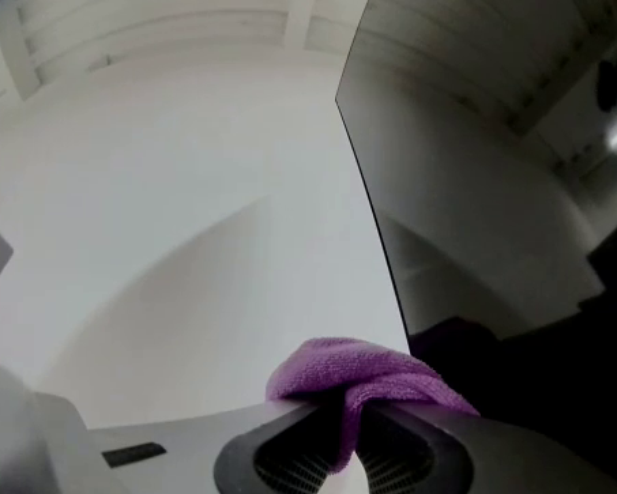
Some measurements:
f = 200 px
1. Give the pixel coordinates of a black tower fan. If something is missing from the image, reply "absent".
absent
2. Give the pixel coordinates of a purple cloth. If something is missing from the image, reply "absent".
(357, 370)
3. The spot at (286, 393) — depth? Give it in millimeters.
That's 87 mm.
